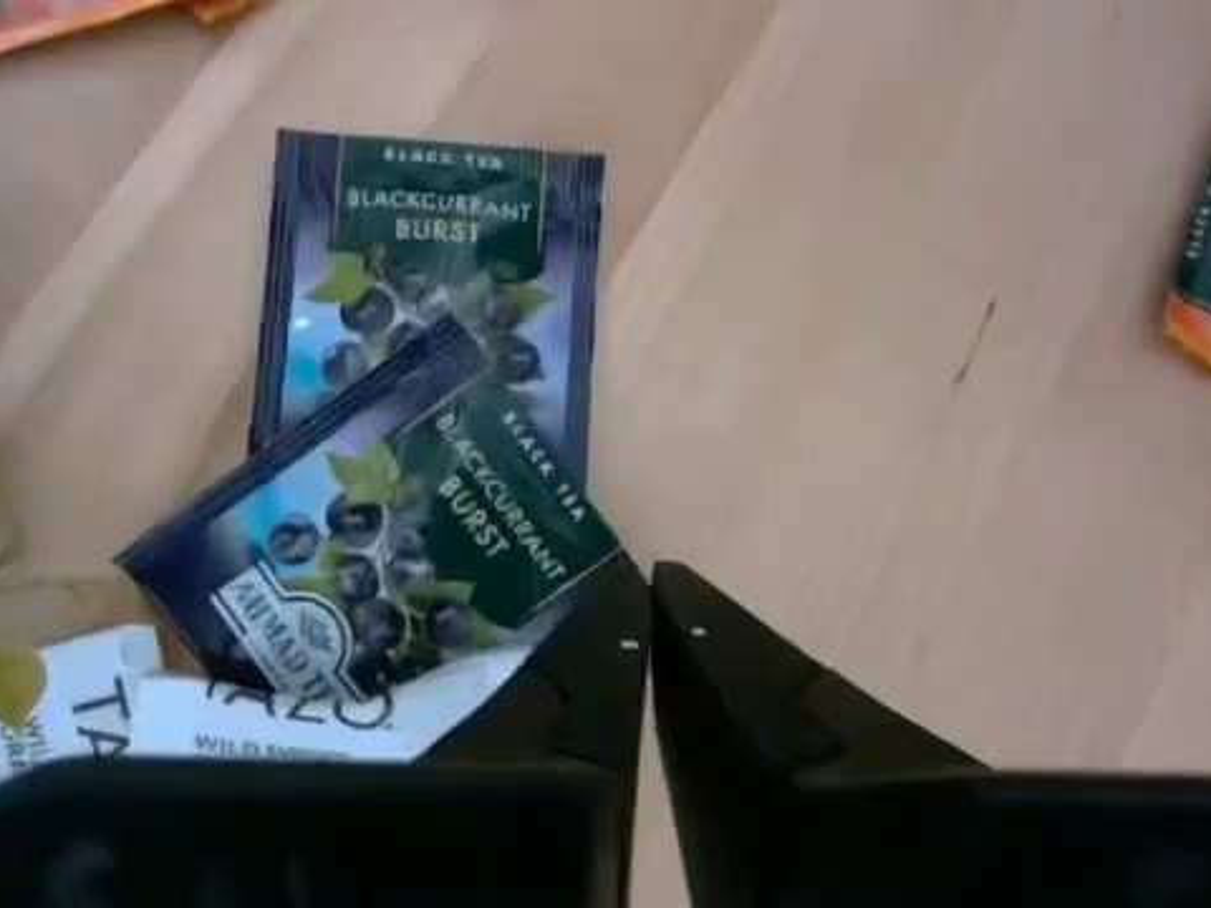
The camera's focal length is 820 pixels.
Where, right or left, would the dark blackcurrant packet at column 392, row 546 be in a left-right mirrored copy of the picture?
right
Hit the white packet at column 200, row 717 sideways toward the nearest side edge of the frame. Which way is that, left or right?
left
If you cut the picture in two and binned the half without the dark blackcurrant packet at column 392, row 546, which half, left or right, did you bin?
right
